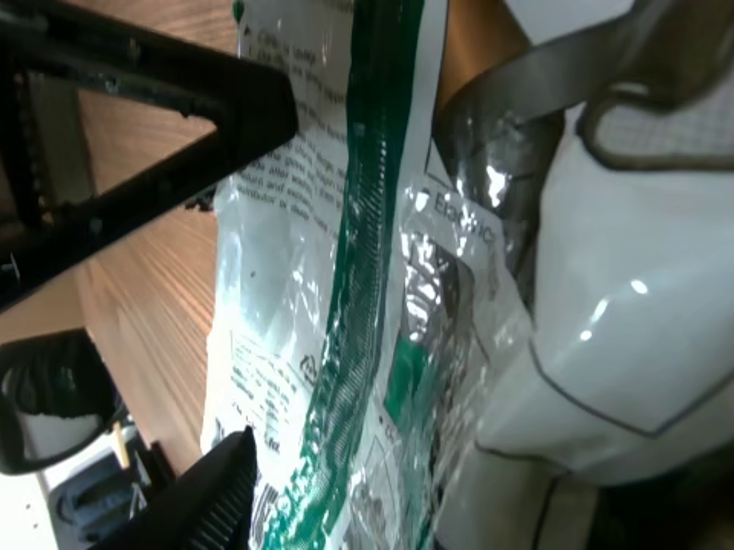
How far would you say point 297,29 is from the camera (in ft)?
0.369

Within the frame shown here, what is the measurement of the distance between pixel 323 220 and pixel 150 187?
0.040 meters

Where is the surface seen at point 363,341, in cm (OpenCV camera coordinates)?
(-0.1, 1.5, 11.3)

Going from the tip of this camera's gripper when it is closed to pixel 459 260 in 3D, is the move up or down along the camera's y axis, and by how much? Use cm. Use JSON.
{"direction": "up", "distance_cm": 3.7}

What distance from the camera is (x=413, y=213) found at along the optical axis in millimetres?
91

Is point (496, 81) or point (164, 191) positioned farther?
point (164, 191)

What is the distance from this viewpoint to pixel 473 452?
67mm

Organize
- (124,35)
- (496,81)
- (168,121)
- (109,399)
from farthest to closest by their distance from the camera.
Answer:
(109,399) → (168,121) → (124,35) → (496,81)

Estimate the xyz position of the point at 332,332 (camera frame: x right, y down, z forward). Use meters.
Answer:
(-0.009, 0.014, 0.124)

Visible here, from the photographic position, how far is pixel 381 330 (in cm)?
10.7

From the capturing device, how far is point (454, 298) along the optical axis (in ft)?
0.282

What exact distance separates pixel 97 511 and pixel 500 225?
2.684 m

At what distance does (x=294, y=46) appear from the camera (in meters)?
0.115

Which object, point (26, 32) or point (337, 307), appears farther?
point (337, 307)

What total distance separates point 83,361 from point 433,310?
1560mm

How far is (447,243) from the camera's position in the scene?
8.5cm

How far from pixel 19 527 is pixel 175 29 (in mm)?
3242

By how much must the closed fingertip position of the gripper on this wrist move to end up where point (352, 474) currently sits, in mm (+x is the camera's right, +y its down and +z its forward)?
(-4, 17, 34)

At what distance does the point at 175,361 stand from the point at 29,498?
297.5 cm

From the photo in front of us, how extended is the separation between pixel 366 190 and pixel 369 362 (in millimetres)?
39

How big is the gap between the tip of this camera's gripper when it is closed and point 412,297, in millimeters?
32

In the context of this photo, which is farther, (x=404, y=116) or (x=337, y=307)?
(x=337, y=307)

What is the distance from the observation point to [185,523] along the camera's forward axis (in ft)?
0.202

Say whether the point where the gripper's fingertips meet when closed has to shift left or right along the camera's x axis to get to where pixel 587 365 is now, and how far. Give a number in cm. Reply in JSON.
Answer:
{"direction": "right", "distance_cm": 2.4}

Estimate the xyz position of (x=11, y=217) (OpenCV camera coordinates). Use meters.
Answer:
(-0.070, -0.011, 0.096)

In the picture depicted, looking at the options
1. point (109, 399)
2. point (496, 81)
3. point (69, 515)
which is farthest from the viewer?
point (69, 515)

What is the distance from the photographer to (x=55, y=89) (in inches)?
13.70
